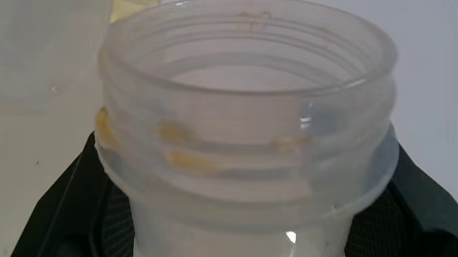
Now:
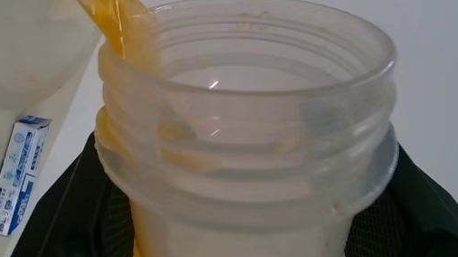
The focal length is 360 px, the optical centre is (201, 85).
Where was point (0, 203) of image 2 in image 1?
hidden
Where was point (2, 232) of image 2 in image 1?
hidden
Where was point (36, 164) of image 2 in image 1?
hidden
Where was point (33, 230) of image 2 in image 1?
on the gripper
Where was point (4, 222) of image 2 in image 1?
hidden
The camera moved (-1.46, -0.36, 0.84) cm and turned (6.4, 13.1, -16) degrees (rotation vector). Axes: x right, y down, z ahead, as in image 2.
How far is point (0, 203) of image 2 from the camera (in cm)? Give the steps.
In image 1: hidden, so can't triangulate
Estimated depth ≈ 44.8 cm
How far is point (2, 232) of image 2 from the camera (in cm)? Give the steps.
In image 1: hidden, so can't triangulate
Estimated depth ≈ 45.7 cm
